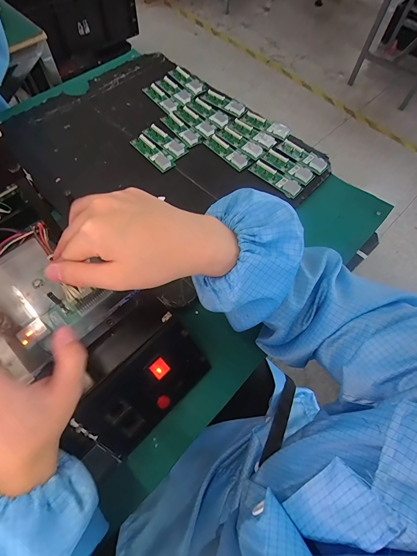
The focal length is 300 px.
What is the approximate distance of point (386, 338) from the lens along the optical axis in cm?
26.1

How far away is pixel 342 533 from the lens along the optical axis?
0.186m

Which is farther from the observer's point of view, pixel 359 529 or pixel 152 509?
pixel 152 509

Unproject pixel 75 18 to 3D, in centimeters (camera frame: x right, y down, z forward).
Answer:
(-60.4, -117.5, 134.3)

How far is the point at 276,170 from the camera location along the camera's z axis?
1.756 feet

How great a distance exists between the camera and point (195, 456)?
0.524m

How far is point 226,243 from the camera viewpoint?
0.240 m

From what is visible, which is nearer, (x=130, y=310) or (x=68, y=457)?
(x=68, y=457)

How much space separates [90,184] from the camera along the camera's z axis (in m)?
0.524

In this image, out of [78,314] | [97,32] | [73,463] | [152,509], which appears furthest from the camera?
[97,32]

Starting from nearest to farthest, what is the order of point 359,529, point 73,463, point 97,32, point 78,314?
point 359,529, point 73,463, point 78,314, point 97,32

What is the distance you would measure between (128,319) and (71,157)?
380 millimetres

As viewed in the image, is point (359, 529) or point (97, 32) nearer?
point (359, 529)

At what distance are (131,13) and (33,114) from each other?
1.314m

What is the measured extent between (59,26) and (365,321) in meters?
1.770

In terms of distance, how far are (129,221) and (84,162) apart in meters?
0.409

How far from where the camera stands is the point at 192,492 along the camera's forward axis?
0.490 meters

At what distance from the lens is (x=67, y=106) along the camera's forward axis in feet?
1.981

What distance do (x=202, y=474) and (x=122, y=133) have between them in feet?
2.108

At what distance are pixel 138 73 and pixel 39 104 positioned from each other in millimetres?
222

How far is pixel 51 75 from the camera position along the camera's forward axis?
3.497 ft

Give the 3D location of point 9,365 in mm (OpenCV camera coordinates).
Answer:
(-191, 84, 285)

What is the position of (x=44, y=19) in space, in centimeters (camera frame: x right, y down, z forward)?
(-72.7, -114.5, 131.4)
